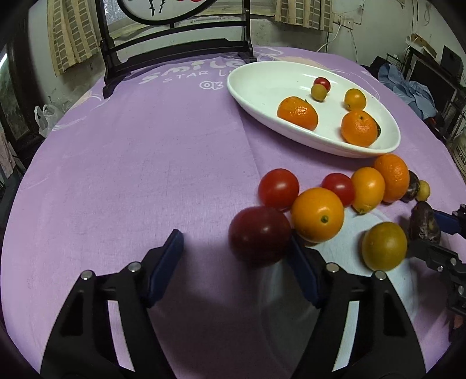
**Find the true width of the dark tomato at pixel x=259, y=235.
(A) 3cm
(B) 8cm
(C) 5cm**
(A)

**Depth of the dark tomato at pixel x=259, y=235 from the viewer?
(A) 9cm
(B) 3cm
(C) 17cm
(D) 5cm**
(A)

